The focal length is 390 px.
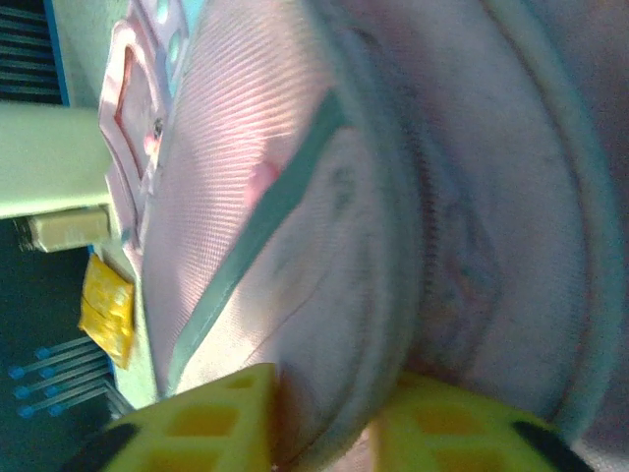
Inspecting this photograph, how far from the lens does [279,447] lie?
76mm

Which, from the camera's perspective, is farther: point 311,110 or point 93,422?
point 93,422

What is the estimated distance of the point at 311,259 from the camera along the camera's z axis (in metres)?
0.08

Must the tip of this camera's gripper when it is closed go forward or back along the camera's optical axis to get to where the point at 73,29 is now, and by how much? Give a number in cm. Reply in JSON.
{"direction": "forward", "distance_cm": 41.3}

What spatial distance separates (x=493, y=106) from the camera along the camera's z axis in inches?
2.80

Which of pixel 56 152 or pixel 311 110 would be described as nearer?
pixel 311 110

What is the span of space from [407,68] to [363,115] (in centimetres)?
2.0

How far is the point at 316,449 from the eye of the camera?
70mm

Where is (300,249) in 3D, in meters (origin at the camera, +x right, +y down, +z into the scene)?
(-0.003, 0.002, 0.082)

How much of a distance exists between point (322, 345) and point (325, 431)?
15 mm

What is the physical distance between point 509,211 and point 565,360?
1.08 inches

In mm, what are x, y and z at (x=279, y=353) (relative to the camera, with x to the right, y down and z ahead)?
(-8, 24, 82)

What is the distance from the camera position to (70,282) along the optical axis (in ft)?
2.20

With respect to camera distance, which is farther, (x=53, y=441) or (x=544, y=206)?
(x=53, y=441)

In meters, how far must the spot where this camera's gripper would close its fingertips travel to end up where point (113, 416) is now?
0.82

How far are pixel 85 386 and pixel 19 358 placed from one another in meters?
0.13

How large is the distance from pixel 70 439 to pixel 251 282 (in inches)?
32.38

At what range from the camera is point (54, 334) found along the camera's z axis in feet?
2.18

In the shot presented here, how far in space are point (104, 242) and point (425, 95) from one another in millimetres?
601

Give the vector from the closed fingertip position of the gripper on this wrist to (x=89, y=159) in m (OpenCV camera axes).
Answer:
(-0.280, -0.133, 0.377)

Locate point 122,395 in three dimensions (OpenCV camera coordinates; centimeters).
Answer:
(-34.1, 27.4, 67.2)

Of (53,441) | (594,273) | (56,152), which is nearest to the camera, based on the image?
(594,273)

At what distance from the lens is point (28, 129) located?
0.43 m

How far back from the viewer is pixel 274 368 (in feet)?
0.28

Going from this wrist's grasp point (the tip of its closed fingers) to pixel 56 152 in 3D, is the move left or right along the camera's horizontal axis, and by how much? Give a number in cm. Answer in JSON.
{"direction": "left", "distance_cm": 30.4}

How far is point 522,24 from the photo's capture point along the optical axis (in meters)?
0.07

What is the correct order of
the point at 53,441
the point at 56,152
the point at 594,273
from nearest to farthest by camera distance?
the point at 594,273
the point at 56,152
the point at 53,441
